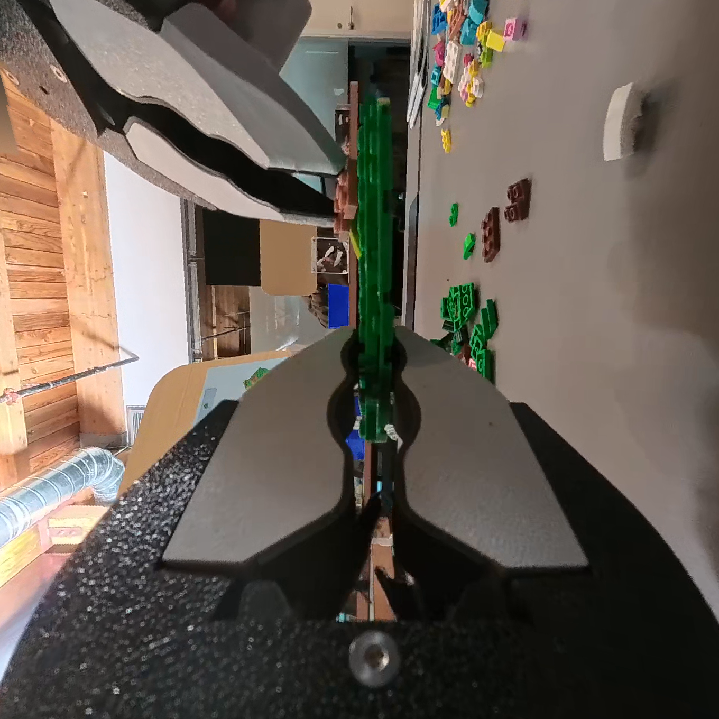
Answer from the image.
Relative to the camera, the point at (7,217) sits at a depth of 326 cm.
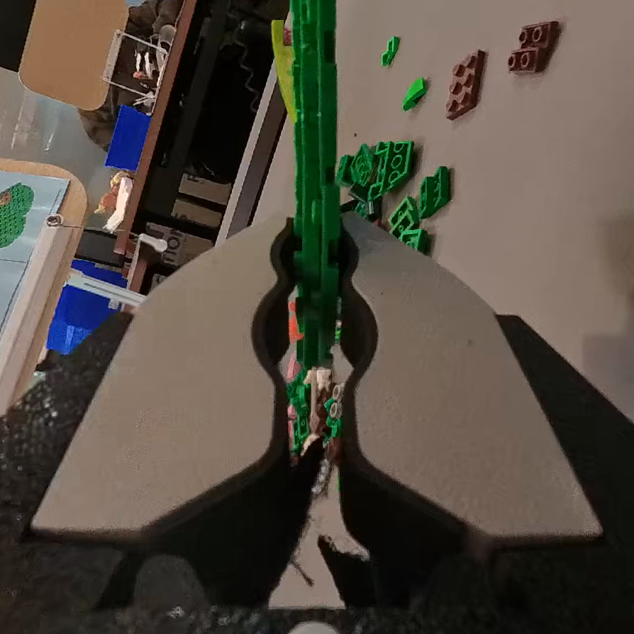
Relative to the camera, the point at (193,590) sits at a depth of 6 cm.
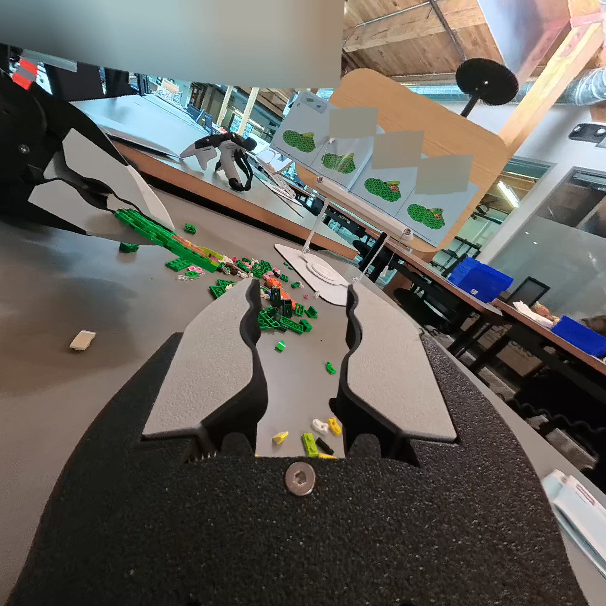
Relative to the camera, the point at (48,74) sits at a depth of 56 cm.
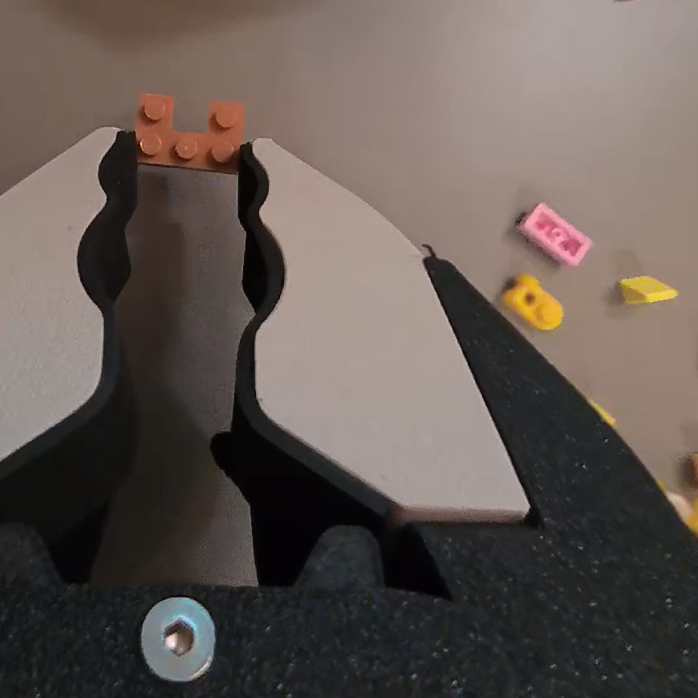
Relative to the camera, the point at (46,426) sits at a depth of 7 cm.
